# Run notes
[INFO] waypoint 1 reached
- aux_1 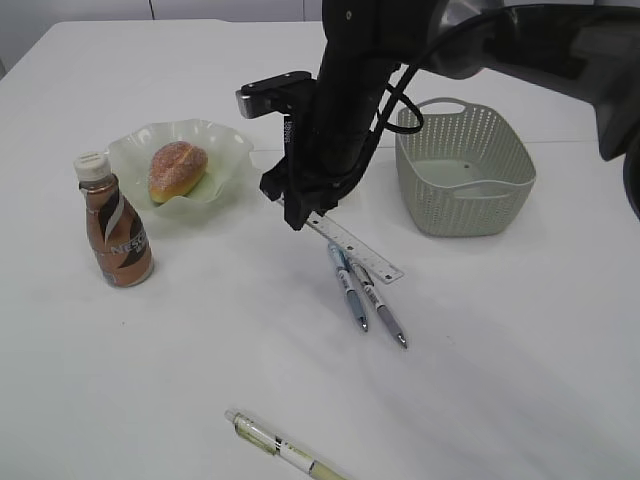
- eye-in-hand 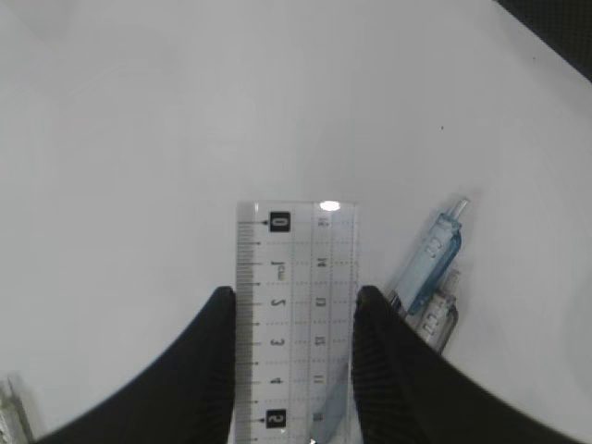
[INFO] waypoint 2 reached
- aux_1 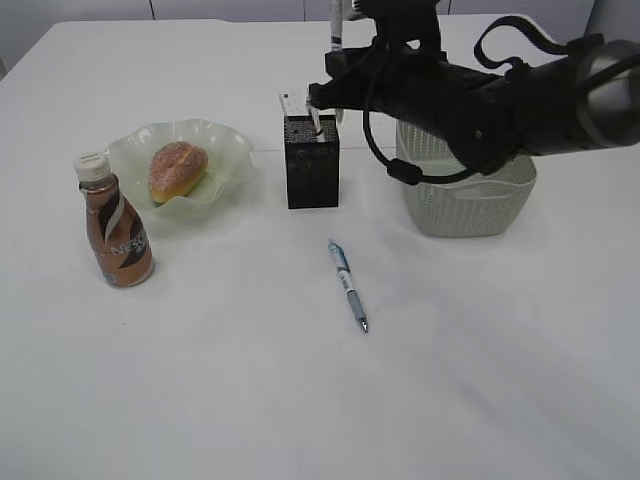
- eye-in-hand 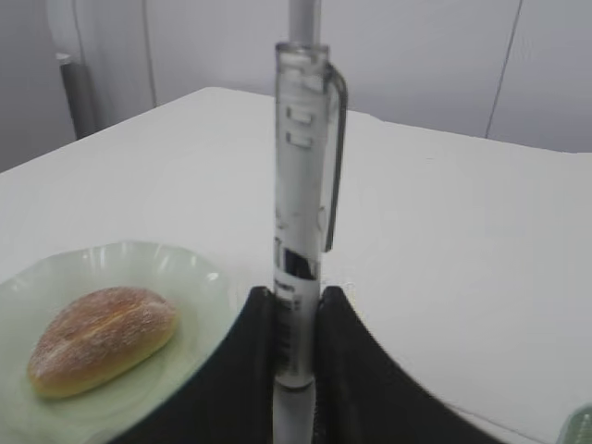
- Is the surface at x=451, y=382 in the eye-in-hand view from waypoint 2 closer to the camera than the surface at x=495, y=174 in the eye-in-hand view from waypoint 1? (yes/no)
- No
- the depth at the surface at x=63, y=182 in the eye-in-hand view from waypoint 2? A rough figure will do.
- About 68 cm
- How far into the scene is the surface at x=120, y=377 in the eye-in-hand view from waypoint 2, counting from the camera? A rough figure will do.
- About 37 cm
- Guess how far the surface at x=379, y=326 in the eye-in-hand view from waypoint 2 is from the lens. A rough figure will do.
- About 43 cm
